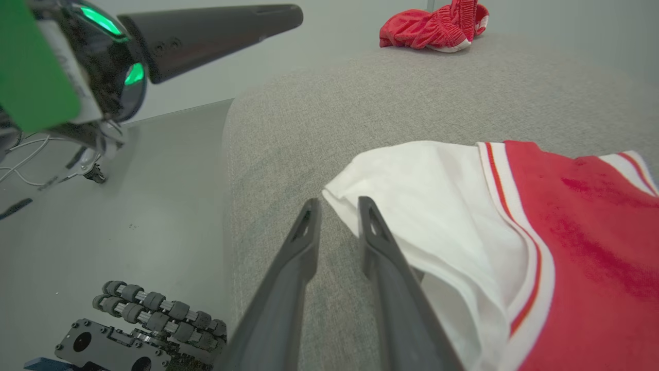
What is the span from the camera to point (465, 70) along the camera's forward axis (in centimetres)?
30.2

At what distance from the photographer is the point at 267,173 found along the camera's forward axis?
0.698 feet

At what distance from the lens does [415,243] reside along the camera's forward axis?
0.379 feet

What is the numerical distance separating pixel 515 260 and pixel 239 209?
17.9 centimetres

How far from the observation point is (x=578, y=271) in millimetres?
116

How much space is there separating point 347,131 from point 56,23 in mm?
190

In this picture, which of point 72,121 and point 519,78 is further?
point 519,78

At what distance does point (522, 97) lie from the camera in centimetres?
25.3

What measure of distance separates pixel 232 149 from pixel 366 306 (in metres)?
0.188

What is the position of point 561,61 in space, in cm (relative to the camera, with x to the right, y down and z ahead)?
(30.4, -16.1, 32.0)

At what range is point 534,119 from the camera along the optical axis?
22.6cm

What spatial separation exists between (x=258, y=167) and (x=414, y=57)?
0.860 feet

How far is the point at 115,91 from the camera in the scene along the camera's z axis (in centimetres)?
10.4

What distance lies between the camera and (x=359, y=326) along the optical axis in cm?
13.3

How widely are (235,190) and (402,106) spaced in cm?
17.8

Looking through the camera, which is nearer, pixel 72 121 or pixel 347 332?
pixel 72 121

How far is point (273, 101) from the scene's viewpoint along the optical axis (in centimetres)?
28.5

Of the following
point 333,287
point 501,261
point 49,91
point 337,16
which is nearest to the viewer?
point 49,91

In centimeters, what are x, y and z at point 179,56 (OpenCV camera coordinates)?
(-6.7, -5.8, 11.3)

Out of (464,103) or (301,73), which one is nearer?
(464,103)

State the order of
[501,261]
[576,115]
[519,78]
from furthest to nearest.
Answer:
[519,78], [576,115], [501,261]

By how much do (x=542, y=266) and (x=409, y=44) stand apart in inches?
12.35

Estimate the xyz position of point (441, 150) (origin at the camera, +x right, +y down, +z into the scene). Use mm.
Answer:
(75, -22, 168)
